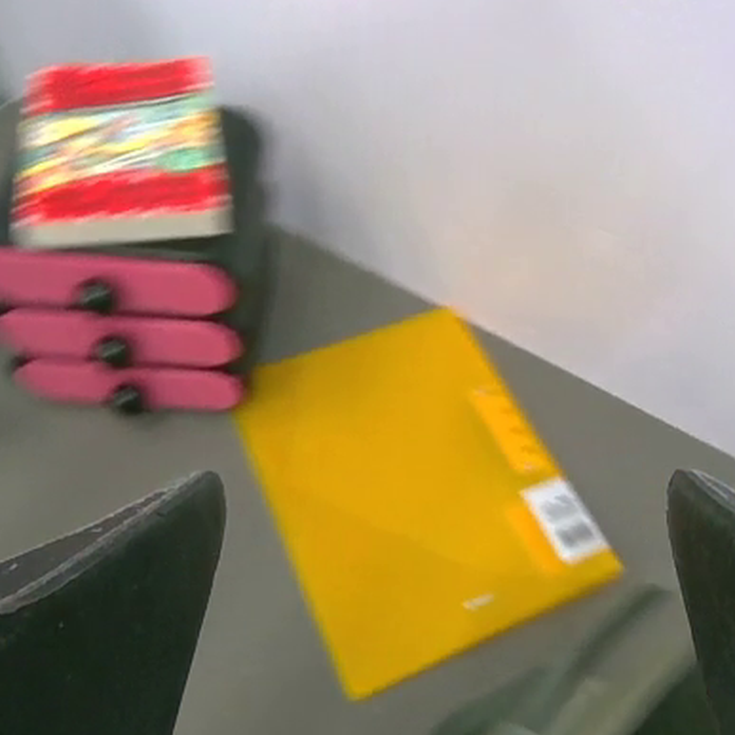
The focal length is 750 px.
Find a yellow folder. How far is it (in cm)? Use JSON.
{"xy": [432, 525], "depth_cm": 62.2}
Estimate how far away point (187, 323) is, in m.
0.572
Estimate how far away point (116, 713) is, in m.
0.101
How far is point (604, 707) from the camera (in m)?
0.281
